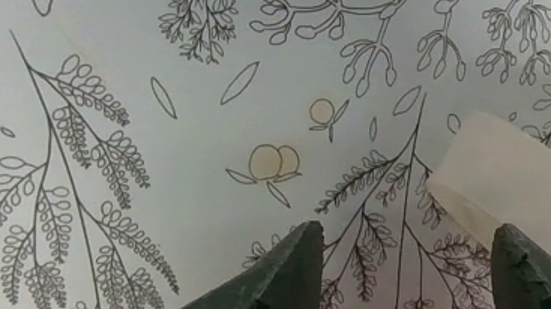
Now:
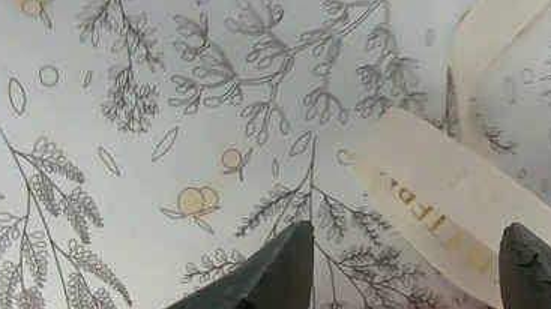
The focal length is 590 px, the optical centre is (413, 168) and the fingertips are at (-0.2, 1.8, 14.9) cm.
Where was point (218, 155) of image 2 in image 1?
[306, 104]
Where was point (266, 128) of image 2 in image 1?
[368, 75]
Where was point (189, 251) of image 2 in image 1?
[257, 227]
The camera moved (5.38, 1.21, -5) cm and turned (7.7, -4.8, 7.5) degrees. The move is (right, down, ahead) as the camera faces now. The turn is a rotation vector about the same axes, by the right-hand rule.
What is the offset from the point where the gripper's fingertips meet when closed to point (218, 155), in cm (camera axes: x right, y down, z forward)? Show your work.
In image 1: (306, 104)
Lens distortion: small
Corrected for the turn = (306, 104) rotated by (-7.7, 4.8, -7.5) degrees = (355, 195)
Shift in x = 355 - 218 = 137 px
Pixels from centre = 355 - 413 = -58 px
Depth = (focal length × move right - pixels from centre × move ahead) / shift = (590 × 5.38 - (-58) × (-5)) / 137 = (3174.2 - 290) / 137 = 2884.2 / 137 = 21.1 cm
Right of the camera = (x - centre x) × depth / focal length = (218 - 413) × 21.1 / 590 = -7.0 cm
Down from the camera = (y - centre y) × depth / focal length = (155 - 168) × 21.1 / 590 = -0.5 cm
Offset = (right, down, depth) - fingertips = (-7.0, -0.5, 21.1) - (-0.2, 1.8, 14.9) = (-6.8, -2.3, 6.2) cm
Is that point where the fingertips would close? no
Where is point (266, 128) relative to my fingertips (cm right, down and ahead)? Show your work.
In image 1: (368, 75)
Lens distortion: small
Corrected for the turn = (368, 75) rotated by (-7.7, 4.8, -7.5) degrees = (411, 158)
Shift in x = 411 - 266 = 145 px
Pixels from centre = 411 - 413 = -2 px
Depth = (focal length × move right - pixels from centre × move ahead) / shift = (590 × 5.38 - (-2) × (-5)) / 145 = (3174.2 - 10) / 145 = 3164.2 / 145 = 21.8 cm
Right of the camera = (x - centre x) × depth / focal length = (266 - 413) × 21.8 / 590 = -5.4 cm
Down from the camera = (y - centre y) × depth / focal length = (128 - 168) × 21.8 / 590 = -1.5 cm
Offset = (right, down, depth) - fingertips = (-5.4, -1.5, 21.8) - (-0.2, 1.8, 14.9) = (-5.2, -3.3, 6.9) cm
Is that point where the fingertips would close? no
